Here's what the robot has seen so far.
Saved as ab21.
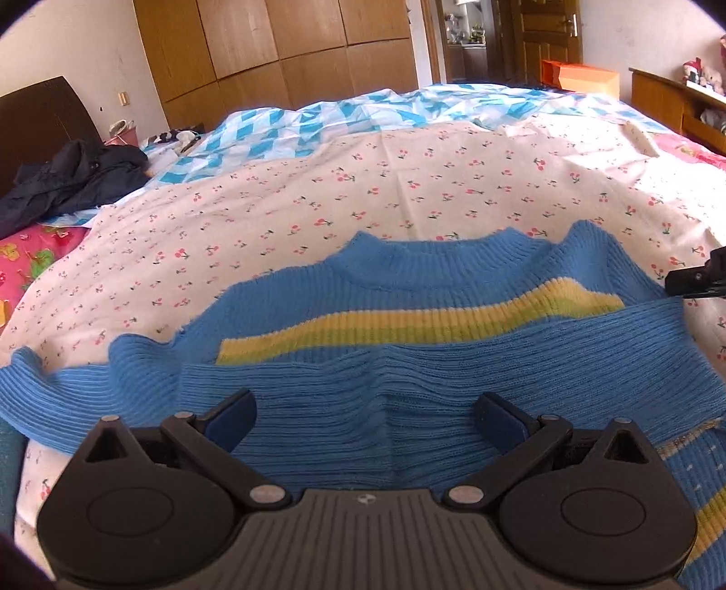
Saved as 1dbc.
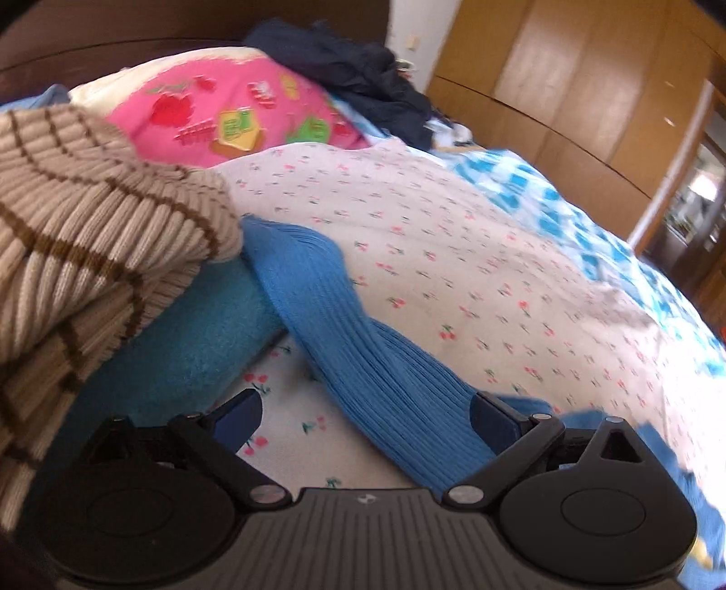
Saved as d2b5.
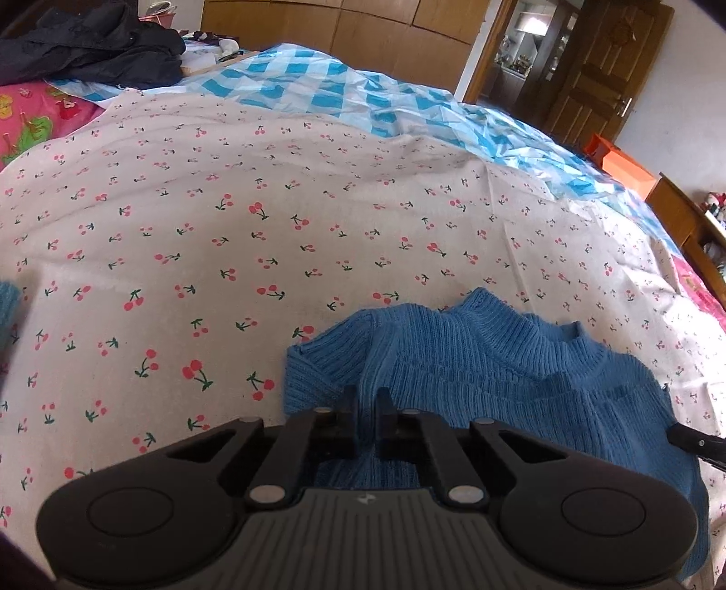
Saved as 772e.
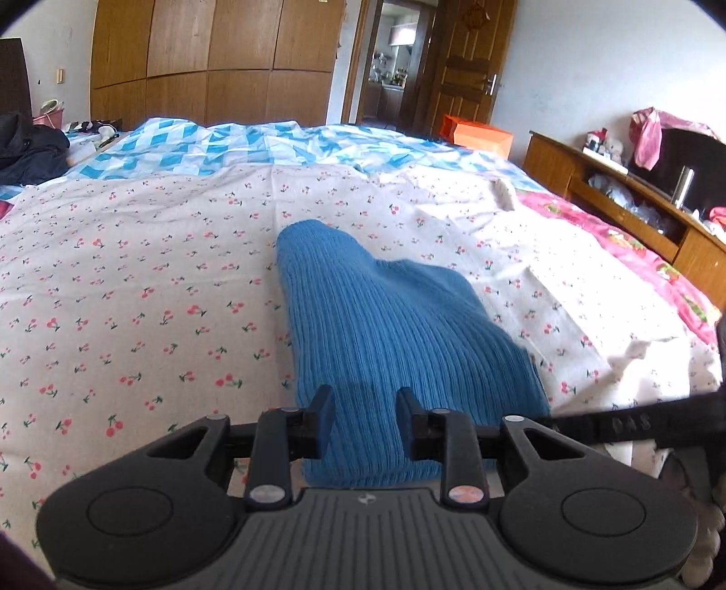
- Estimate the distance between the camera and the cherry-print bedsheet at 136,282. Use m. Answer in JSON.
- {"result_m": 0.290}
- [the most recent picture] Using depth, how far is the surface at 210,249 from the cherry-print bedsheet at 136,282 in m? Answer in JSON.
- {"result_m": 0.099}
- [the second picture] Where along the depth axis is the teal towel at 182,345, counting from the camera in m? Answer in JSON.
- {"result_m": 0.129}
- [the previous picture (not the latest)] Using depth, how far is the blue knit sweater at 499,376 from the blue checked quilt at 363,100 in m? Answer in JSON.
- {"result_m": 0.613}
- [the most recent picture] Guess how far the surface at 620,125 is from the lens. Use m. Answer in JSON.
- {"result_m": 1.297}
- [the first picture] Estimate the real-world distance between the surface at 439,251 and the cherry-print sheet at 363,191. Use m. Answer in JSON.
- {"result_m": 0.157}
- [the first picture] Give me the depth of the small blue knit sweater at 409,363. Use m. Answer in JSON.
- {"result_m": 0.173}
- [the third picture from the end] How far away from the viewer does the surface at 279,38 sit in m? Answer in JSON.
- {"result_m": 0.441}
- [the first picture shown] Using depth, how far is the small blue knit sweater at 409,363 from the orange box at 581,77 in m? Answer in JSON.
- {"result_m": 1.238}
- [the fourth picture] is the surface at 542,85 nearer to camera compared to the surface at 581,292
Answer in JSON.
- {"result": false}
